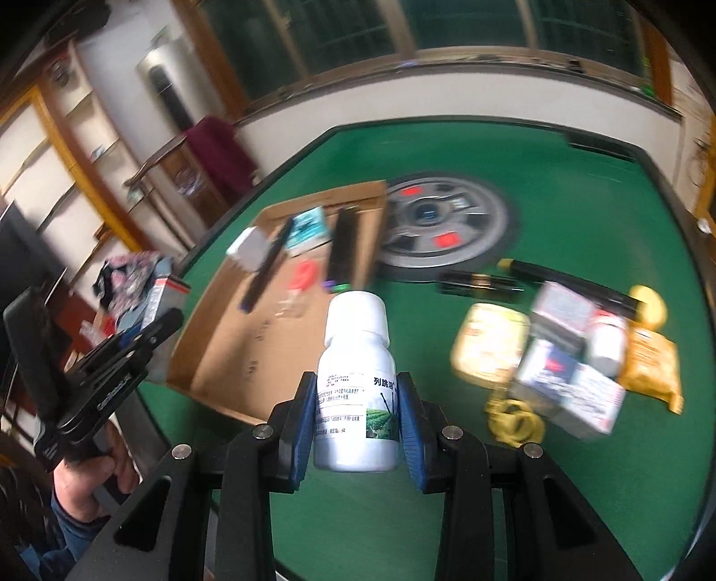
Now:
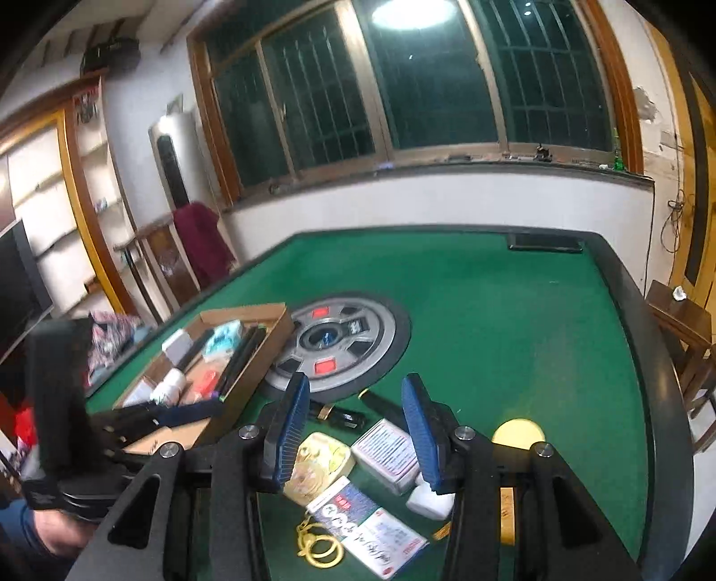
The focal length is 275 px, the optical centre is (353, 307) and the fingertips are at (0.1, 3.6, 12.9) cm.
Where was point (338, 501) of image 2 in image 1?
[549, 365]
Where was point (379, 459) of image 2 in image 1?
[564, 317]
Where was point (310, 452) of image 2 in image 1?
[484, 323]
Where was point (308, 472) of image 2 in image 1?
[494, 344]
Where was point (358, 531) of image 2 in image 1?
[574, 390]
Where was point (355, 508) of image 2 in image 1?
[565, 368]
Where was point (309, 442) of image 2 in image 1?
[478, 313]
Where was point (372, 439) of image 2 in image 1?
[552, 299]
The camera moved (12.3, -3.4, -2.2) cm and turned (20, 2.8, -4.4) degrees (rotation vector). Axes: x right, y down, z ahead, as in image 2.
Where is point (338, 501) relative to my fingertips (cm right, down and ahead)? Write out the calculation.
Same point in image 1: (549, 365)
Lens distortion: too large to triangulate
Depth ≈ 14.7 cm
Right of the camera ≈ -1.0 cm
Down from the camera ≈ 12.7 cm
From the fingertips = (right, down, depth) - fingertips = (-1.0, 12.7, 14.7) - (0.1, 3.6, 12.9) = (-1.1, 9.1, 1.8) cm
Between the fingers? no
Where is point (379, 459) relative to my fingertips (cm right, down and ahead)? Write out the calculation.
Same point in image 1: (564, 317)
Lens distortion: too large to triangulate
Depth ≈ 17.0 cm
Right of the camera ≈ 1.8 cm
Down from the camera ≈ 10.6 cm
From the fingertips = (right, down, depth) - fingertips = (1.8, 10.6, 17.0) - (0.1, 3.6, 12.9) = (1.7, 7.0, 4.1) cm
Between the fingers? no
